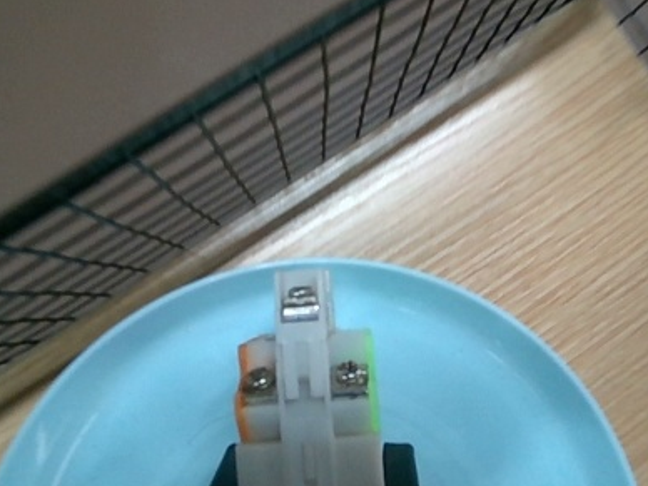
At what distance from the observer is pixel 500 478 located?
19.2cm

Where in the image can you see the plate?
(525, 399)

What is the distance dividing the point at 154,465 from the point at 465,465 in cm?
9.1

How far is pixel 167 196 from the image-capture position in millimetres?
142

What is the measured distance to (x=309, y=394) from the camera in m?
0.14

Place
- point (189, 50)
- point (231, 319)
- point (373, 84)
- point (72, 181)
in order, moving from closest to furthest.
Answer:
point (72, 181)
point (373, 84)
point (231, 319)
point (189, 50)

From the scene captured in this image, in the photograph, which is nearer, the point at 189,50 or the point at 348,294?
the point at 348,294

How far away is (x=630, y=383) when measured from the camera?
7.85 inches

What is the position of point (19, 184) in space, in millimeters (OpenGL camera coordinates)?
(-166, 32, -362)

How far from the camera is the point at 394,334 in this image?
0.637ft

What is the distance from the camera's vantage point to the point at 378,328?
19.4 centimetres

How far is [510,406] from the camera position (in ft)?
0.63

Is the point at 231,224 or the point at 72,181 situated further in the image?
the point at 231,224

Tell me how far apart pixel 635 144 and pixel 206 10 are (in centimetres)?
25.8

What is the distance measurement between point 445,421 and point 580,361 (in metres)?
0.05

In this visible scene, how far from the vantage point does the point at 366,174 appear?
202 mm

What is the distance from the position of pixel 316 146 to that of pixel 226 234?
42 mm

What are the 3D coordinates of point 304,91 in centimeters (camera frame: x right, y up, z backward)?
(-0.4, 3.2, -13.5)
